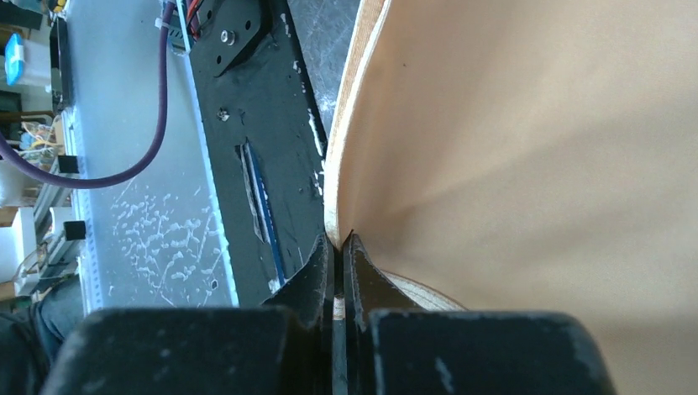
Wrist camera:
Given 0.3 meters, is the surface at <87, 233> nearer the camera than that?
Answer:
No
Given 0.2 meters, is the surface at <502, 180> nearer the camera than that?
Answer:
Yes
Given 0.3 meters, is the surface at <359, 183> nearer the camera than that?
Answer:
Yes
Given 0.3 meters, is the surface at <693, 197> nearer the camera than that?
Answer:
Yes
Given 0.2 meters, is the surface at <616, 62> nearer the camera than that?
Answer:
Yes
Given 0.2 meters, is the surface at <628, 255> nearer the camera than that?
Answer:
Yes
